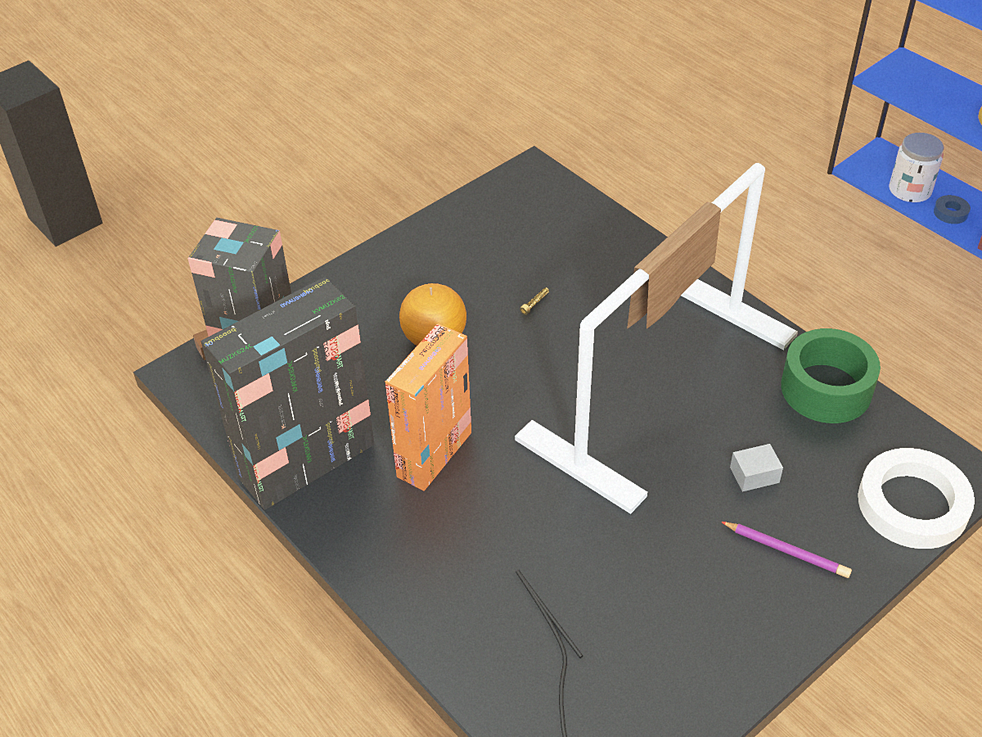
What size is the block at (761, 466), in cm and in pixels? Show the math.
Actual size ≈ 5.1 cm
Endpoints: (733, 473), (779, 462)
Size in the image = √((779 - 733)² + (473 - 462)²) = 47 px
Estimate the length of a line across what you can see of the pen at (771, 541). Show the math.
Actual size ≈ 13.9 cm
Endpoints: (722, 522), (850, 573)
Size in the image = √((850 - 722)² + (573 - 522)²) = 138 px
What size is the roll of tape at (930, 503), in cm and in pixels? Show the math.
Actual size ≈ 11.3 cm
Endpoints: (863, 477), (968, 519)
Size in the image = √((968 - 863)² + (519 - 477)²) = 113 px
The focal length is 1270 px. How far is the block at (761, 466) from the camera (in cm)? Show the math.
Distance = focal length × actual size / size in the image = 1270 × 5.1 / 47 = 137.8 cm
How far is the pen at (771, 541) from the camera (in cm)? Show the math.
Distance = focal length × actual size / size in the image = 1270 × 13.9 / 138 = 127.9 cm
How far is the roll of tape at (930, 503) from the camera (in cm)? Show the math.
Distance = focal length × actual size / size in the image = 1270 × 11.3 / 113 = 127.0 cm
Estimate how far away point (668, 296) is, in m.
1.326
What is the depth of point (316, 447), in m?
1.361
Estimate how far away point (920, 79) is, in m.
2.559
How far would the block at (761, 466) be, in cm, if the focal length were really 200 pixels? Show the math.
Distance = focal length × actual size / size in the image = 200 × 5.1 / 47 = 21.7 cm
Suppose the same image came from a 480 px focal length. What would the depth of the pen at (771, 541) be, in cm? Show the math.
Distance = focal length × actual size / size in the image = 480 × 13.9 / 138 = 48.3 cm
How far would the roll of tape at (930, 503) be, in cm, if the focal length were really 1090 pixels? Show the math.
Distance = focal length × actual size / size in the image = 1090 × 11.3 / 113 = 109.0 cm
